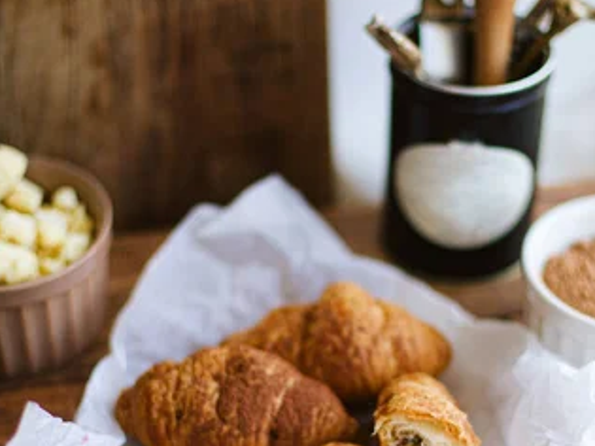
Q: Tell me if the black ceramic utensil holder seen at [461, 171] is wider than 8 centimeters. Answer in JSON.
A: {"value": true}
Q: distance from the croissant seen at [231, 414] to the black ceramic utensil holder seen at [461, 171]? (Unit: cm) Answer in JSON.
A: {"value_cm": 21.1}
